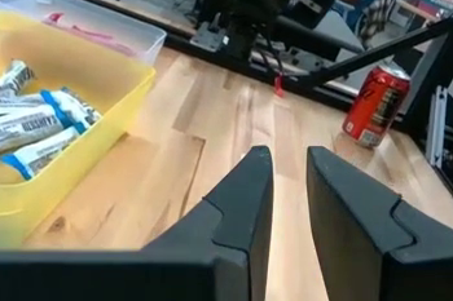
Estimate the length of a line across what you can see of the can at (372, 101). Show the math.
Actual size ≈ 6.3 cm
Edge pixels: (358, 94), (396, 114)
Apparent size = sqrt((396 - 358)^2 + (114 - 94)^2) = 43 px
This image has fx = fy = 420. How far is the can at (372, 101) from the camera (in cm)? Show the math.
Distance from the camera = focal length * actual size / apparent size = 420 * 6.3 / 43 = 61.5 cm
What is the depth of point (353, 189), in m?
0.080
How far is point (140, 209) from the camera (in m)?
0.345
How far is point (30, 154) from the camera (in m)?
0.320
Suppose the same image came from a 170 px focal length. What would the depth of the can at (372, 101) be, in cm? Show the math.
Distance from the camera = focal length * actual size / apparent size = 170 * 6.3 / 43 = 24.9 cm
